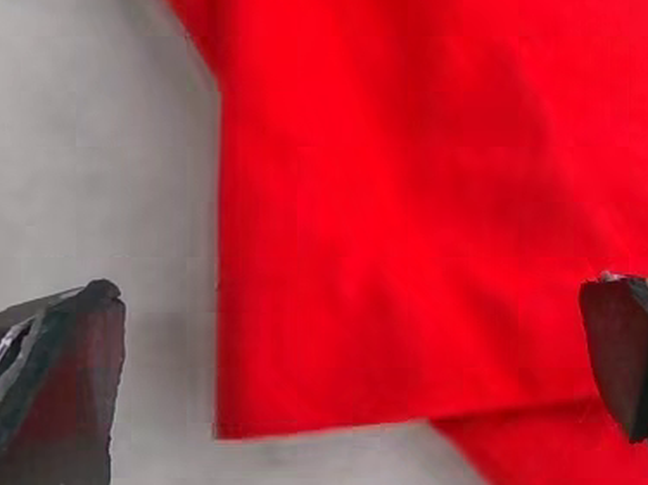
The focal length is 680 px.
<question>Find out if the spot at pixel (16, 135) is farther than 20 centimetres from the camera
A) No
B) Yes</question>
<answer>A</answer>
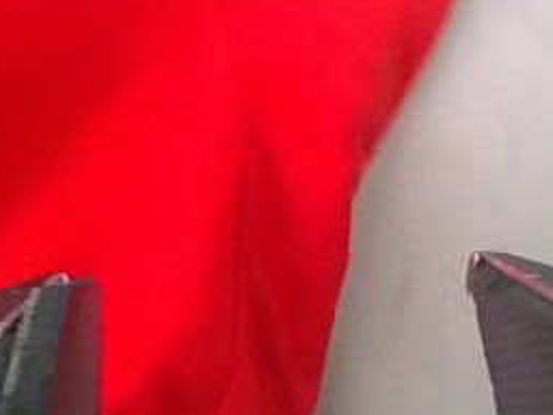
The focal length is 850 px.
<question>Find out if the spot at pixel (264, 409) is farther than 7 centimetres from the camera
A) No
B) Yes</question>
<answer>B</answer>
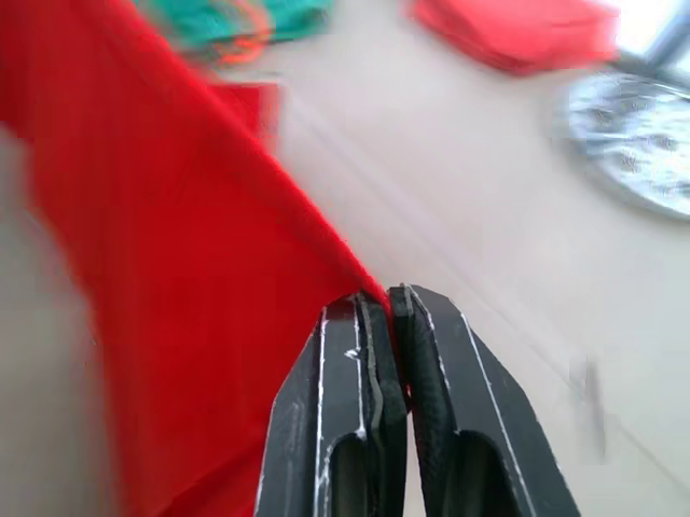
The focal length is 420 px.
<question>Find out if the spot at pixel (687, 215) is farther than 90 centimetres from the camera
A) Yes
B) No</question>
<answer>B</answer>
